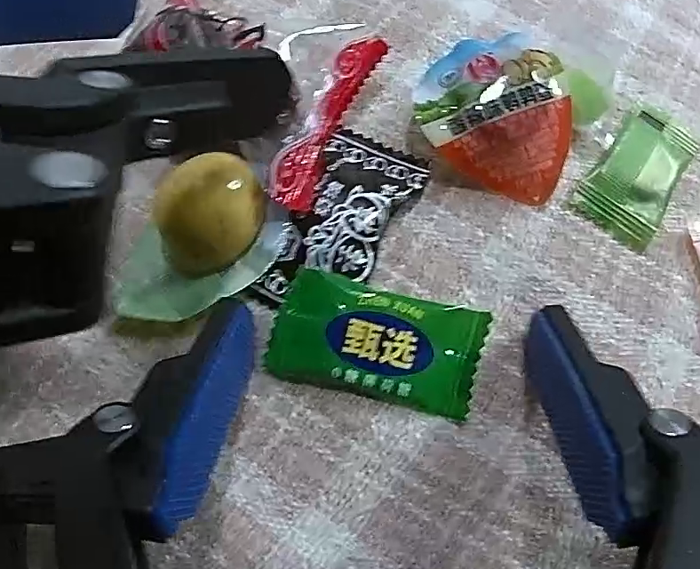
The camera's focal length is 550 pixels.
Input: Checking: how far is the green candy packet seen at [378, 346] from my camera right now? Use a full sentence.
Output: The z-distance from the camera to the green candy packet seen at [378, 346] is 4.5 inches.
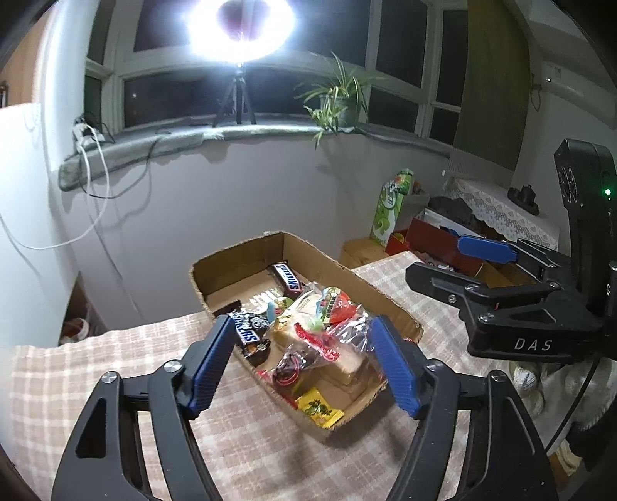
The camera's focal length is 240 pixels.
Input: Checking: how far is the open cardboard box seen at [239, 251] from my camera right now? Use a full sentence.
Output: The z-distance from the camera to the open cardboard box seen at [239, 251] is 12.8 inches.
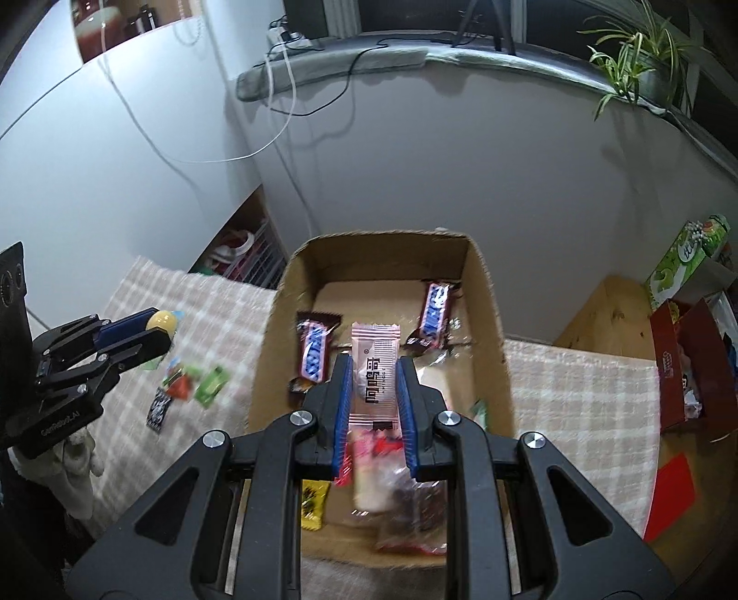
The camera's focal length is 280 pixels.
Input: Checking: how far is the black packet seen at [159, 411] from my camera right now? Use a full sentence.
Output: The z-distance from the camera to the black packet seen at [159, 411] is 8.7 inches.
